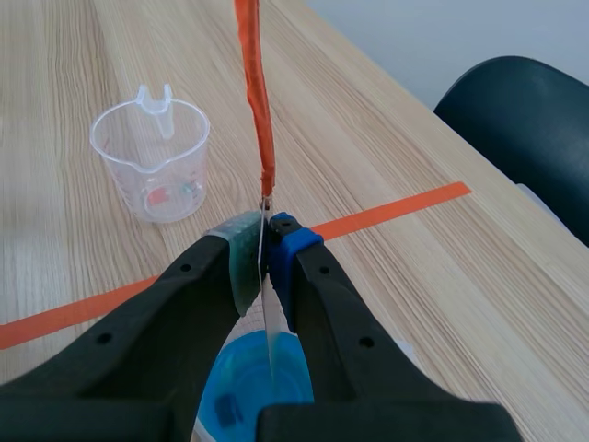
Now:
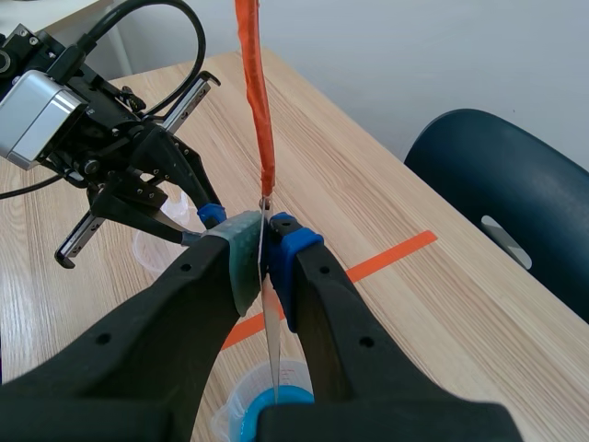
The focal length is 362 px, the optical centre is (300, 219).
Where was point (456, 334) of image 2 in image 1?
[494, 300]
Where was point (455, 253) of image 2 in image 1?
[492, 210]
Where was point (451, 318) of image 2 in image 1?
[488, 280]
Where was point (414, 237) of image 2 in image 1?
[444, 186]
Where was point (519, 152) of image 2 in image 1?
[575, 107]
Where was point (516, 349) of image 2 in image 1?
[570, 326]
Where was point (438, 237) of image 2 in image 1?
[472, 190]
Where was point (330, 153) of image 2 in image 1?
[349, 91]
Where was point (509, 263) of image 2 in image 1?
[557, 229]
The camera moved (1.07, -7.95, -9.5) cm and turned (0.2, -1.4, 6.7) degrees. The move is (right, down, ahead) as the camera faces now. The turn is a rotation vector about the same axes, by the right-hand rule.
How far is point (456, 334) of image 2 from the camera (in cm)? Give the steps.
Match in image 1: (494, 300)
Lens distortion: small
With the camera's turn undone = (494, 300) rotated by (-0.2, 1.4, -6.7) degrees = (514, 278)
Parallax in x = 514 - 456 = 58 px
Pixels from centre = 514 - 300 = 214 px
Depth = (focal length * move right - pixels from centre * move ahead) / parallax = (362 * 1.07 - 214 * (-9.5)) / 58 = (387.34 - (-2033)) / 58 = 2420.34 / 58 = 41.7 cm
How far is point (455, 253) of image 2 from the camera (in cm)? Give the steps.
Match in image 1: (492, 210)
Lens distortion: small
With the camera's turn undone = (492, 210) rotated by (-0.2, 1.4, -6.7) degrees = (501, 188)
Parallax in y = 188 - 253 = -65 px
Pixels from centre = 188 - 219 = -31 px
Depth = (focal length * move down - pixels from centre * move ahead) / parallax = (362 * (-7.95) - (-31) * (-9.5)) / (-65) = (-2877.9 - 294.5) / (-65) = -3172.4 / (-65) = 48.8 cm
